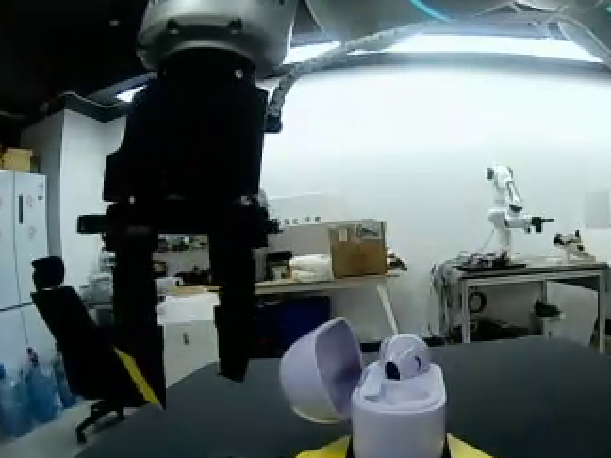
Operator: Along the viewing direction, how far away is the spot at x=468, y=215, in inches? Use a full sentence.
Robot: From where the picture was taken, the spot at x=468, y=215 is about 116.0 inches away.
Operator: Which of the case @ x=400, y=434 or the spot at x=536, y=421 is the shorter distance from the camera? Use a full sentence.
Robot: Comparing the case @ x=400, y=434 with the spot at x=536, y=421, the nearer to the camera is the case @ x=400, y=434.
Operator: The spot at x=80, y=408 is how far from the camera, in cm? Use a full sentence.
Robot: The estimated depth of the spot at x=80, y=408 from the camera is 249.6 centimeters.
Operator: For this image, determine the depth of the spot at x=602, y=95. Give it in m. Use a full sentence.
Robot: Looking through the camera, the spot at x=602, y=95 is about 2.744 meters away.
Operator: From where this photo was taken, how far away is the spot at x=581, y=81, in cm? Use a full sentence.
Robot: The range from the camera to the spot at x=581, y=81 is 280.4 centimeters.
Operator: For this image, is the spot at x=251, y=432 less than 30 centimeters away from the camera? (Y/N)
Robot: N
